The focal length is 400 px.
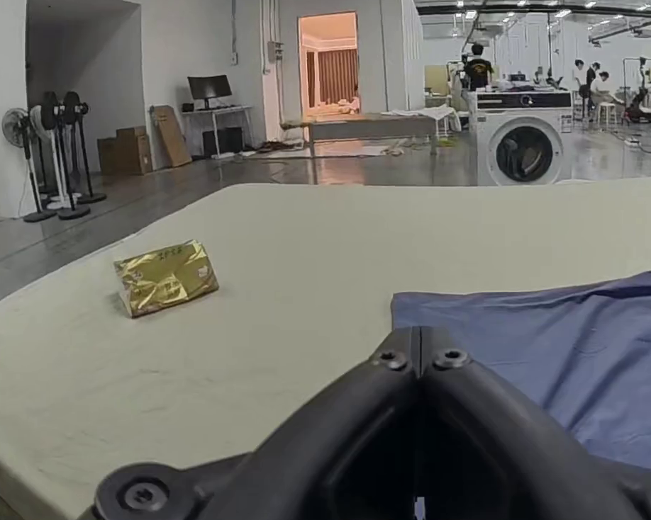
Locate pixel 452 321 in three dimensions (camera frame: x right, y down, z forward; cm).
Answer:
(16.5, 8.6, 51.9)

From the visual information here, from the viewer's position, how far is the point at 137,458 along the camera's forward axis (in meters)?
0.351

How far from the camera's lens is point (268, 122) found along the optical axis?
671.2cm

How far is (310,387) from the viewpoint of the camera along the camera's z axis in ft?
1.454

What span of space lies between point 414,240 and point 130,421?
1.998 ft

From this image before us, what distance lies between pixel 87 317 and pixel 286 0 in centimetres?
740.5

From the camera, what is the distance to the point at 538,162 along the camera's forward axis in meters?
2.081

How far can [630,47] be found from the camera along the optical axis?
5.806 metres

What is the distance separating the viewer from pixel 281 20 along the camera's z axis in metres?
6.426

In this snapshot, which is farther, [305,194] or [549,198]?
[305,194]

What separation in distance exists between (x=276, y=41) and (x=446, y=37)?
11.485 feet

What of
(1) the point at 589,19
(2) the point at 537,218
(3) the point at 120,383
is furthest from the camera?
(1) the point at 589,19

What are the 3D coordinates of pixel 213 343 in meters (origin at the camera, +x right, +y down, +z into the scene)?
(-0.151, 0.115, 0.533)

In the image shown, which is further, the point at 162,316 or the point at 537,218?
the point at 537,218

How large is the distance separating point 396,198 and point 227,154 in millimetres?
5457

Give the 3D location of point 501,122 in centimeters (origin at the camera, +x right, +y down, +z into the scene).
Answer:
(98.2, -75.2, 200.0)

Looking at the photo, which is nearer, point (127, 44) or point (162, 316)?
point (162, 316)

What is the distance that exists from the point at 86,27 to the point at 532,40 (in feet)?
27.007

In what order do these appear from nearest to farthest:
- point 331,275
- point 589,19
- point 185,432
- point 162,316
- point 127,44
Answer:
point 185,432 → point 162,316 → point 331,275 → point 127,44 → point 589,19

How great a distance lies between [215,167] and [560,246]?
17.235ft

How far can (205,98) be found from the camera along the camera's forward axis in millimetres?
5620

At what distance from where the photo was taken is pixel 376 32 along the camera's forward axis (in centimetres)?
620.9

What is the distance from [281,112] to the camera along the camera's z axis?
23.378 feet
